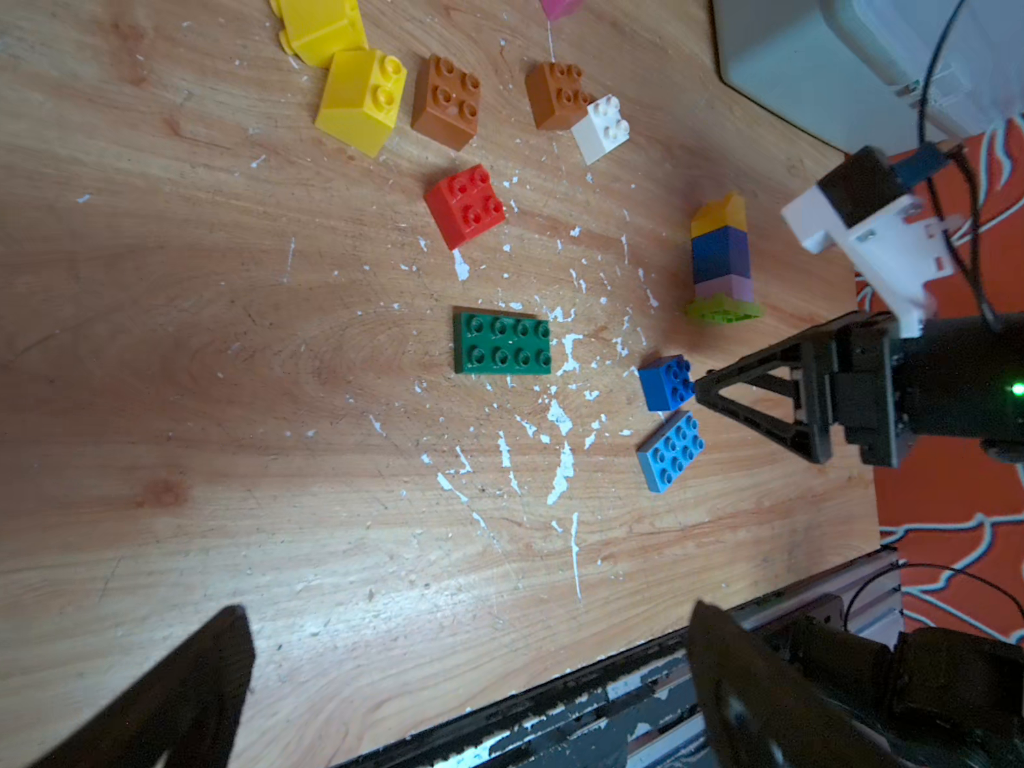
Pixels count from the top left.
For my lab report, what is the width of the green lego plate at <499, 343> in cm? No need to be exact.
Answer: approx. 3 cm
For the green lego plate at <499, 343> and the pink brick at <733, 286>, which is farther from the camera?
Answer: the pink brick
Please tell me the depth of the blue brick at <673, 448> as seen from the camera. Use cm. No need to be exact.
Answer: approx. 32 cm
